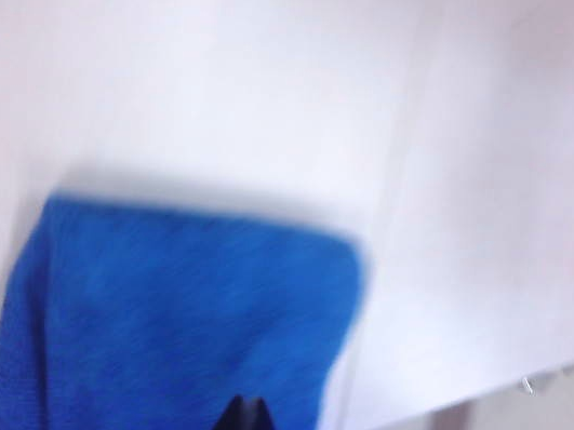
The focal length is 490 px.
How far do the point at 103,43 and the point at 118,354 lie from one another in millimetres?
120

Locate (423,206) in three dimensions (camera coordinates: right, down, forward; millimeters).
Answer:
(91, -5, 325)

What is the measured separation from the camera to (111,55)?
18.0 centimetres

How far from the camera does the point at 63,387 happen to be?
0.188 metres

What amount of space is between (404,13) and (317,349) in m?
0.188

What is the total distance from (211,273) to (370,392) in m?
0.183

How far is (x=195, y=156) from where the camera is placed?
21.3 cm

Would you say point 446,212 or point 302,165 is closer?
point 302,165

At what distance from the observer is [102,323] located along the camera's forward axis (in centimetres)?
19.1

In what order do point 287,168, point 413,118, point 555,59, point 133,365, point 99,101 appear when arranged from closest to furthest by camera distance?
point 99,101 < point 133,365 < point 287,168 < point 413,118 < point 555,59

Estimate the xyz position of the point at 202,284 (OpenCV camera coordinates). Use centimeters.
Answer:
(-3.6, 3.0, 21.3)

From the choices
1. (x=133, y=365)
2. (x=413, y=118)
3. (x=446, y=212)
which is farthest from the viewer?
(x=446, y=212)

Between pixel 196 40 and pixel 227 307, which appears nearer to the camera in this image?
pixel 196 40

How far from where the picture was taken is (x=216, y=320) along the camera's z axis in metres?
0.223

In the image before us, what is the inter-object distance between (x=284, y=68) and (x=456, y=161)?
163 millimetres

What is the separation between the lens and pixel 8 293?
176 millimetres

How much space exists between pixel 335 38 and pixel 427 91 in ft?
0.274

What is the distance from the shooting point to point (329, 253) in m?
0.249

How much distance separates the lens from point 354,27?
0.246 metres

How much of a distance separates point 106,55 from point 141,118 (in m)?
0.026

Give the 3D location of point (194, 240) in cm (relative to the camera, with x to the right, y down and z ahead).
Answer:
(-3.8, 1.0, 20.3)

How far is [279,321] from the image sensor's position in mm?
244

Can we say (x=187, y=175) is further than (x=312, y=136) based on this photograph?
No
